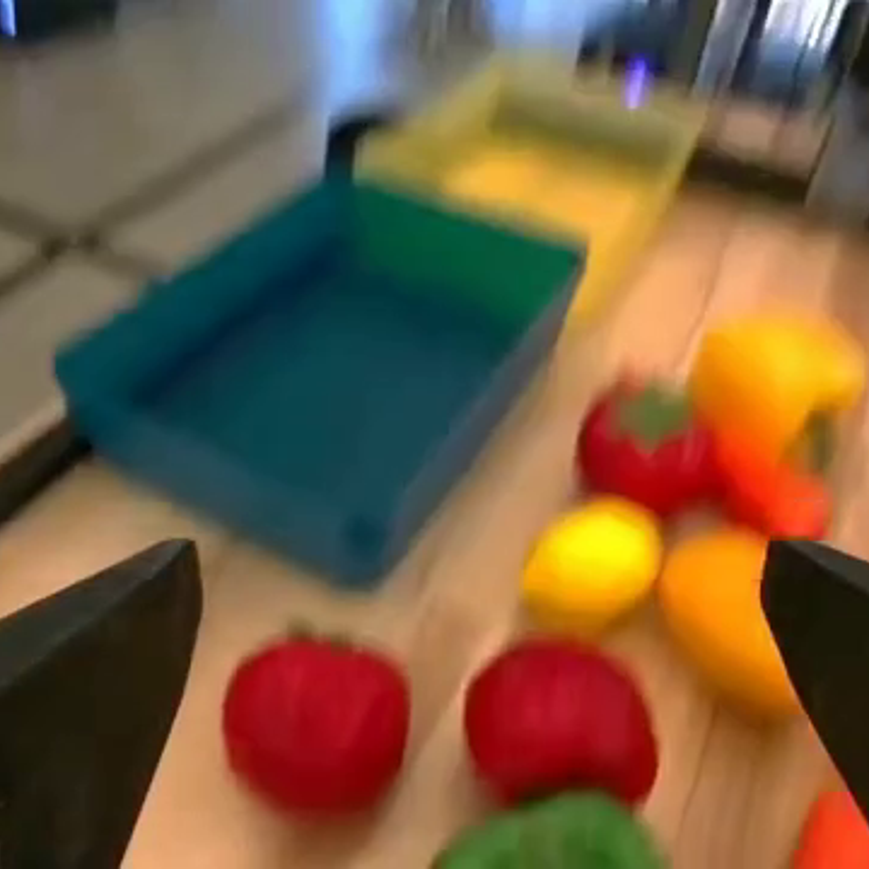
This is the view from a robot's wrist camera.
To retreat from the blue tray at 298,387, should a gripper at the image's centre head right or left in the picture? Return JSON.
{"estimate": "right"}
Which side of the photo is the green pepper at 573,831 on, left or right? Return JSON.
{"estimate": "right"}
